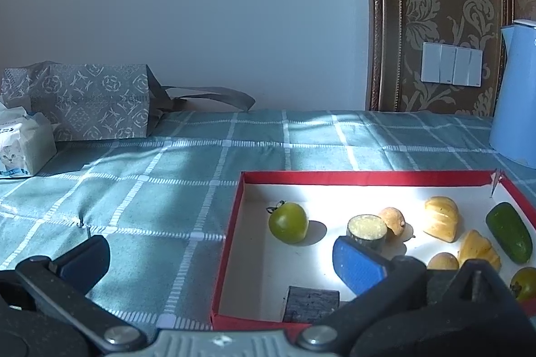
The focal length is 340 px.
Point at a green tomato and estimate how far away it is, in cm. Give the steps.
Position in the image: (289, 219)
Endpoints: (288, 202), (288, 243)
Span in the image = 243 - 202 = 41 px
Physical span ≈ 3.6 cm
Distance = focal length × physical span / span in the image = 340 × 3.6 / 41 = 29.9 cm
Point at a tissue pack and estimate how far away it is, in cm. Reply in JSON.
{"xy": [11, 149], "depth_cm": 40.3}
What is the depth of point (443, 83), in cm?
63.2
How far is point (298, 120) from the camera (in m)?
0.572
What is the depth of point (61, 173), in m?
0.438
